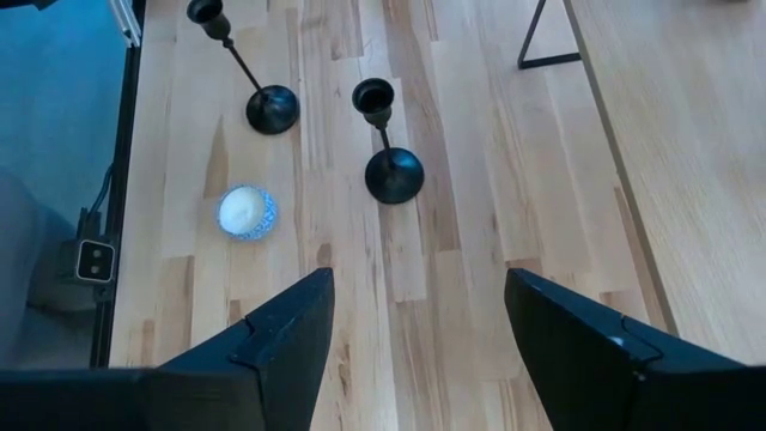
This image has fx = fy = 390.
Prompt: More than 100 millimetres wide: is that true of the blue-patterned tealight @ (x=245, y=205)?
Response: no

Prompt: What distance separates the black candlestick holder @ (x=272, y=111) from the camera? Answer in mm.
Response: I'd estimate 480 millimetres.

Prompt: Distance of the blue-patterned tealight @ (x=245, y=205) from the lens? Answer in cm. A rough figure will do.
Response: Roughly 44 centimetres from the viewpoint.

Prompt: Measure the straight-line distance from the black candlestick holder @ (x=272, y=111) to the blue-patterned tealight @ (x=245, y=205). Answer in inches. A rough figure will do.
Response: approx 5 inches

